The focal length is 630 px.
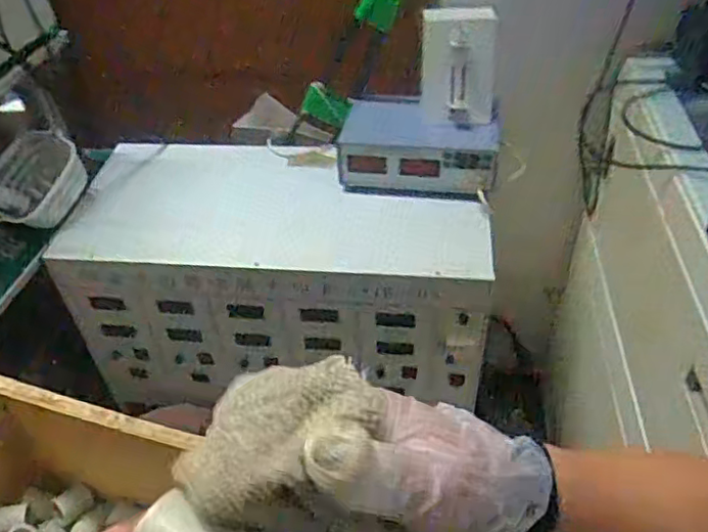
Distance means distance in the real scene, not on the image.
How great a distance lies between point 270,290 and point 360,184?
0.232 meters

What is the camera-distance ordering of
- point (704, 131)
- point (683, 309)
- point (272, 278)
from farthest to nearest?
point (683, 309), point (272, 278), point (704, 131)

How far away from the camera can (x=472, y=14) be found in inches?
40.12

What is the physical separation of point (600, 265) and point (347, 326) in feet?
1.618

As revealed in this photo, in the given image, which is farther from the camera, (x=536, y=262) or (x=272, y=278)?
(x=536, y=262)

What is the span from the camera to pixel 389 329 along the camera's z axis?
1.060 m

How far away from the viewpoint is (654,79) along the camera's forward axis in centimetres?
101.4

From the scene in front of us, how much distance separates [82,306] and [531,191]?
827 mm

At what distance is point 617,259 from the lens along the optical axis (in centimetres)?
120.4

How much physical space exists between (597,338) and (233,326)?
0.684 m

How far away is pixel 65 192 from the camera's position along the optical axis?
1112mm

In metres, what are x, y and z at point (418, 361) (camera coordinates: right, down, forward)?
(0.108, 0.161, 1.070)

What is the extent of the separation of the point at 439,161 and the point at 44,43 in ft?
2.196

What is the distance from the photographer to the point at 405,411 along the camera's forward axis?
240 millimetres

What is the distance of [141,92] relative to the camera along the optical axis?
1.112 metres

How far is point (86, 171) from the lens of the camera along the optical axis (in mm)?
1141

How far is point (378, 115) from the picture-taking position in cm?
116.3

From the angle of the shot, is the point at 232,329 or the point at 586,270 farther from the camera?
the point at 586,270

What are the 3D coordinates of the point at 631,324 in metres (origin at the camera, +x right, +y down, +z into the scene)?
(0.519, 0.110, 1.206)

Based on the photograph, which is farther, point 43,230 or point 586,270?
point 586,270

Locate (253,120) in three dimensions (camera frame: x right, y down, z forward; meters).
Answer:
(-0.195, -0.283, 1.221)

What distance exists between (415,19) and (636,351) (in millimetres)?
716

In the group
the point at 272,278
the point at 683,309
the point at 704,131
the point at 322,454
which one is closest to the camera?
the point at 322,454
